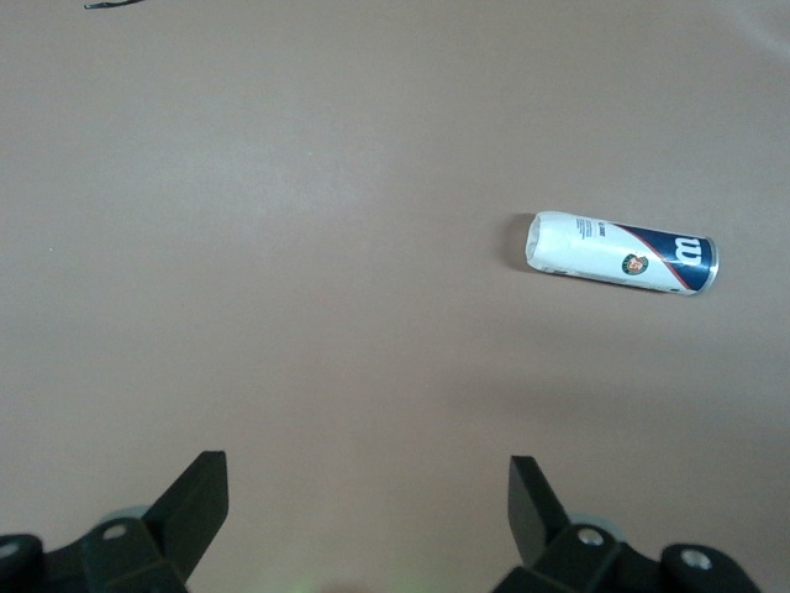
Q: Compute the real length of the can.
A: 22.4 centimetres
